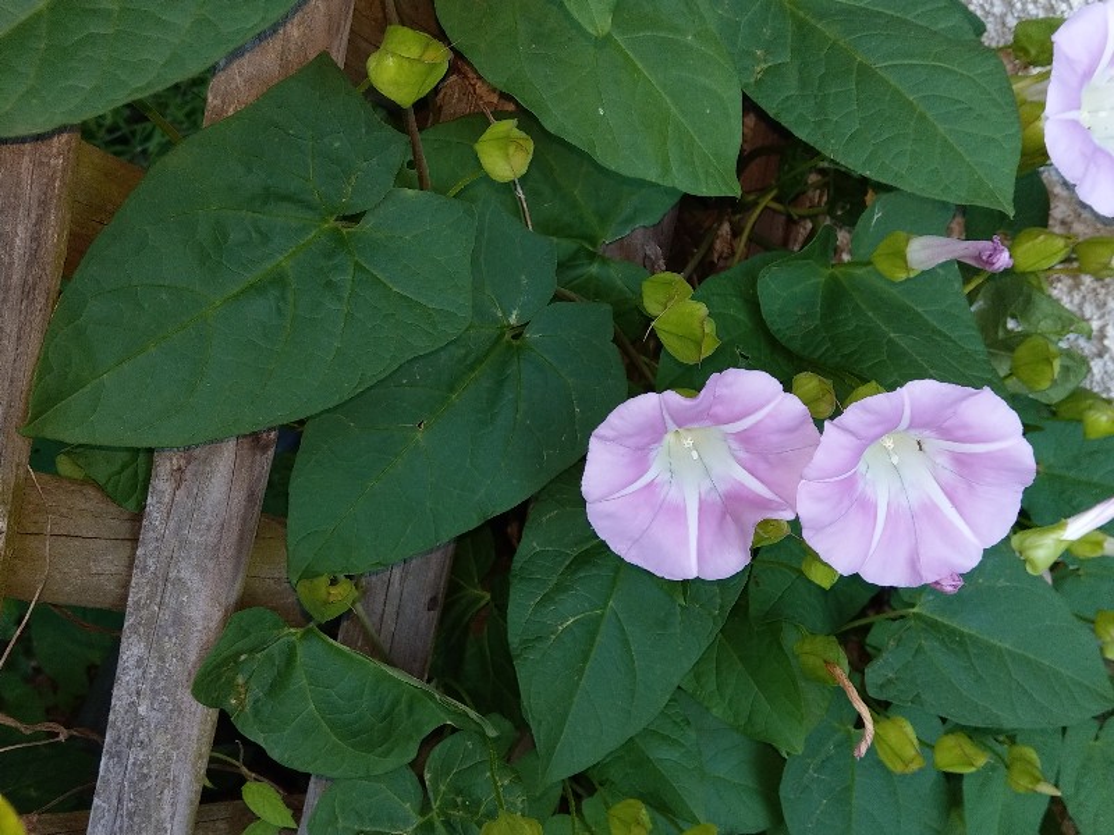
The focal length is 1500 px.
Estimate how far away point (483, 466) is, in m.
0.400
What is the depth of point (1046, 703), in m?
0.442
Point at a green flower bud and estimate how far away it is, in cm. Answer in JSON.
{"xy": [407, 64], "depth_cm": 37.2}
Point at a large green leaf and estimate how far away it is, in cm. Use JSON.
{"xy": [256, 277], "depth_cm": 37.1}
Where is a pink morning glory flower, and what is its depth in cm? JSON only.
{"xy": [916, 483], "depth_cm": 40.5}
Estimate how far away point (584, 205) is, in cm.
45.3
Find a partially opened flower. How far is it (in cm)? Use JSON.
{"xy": [696, 472], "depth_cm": 41.0}
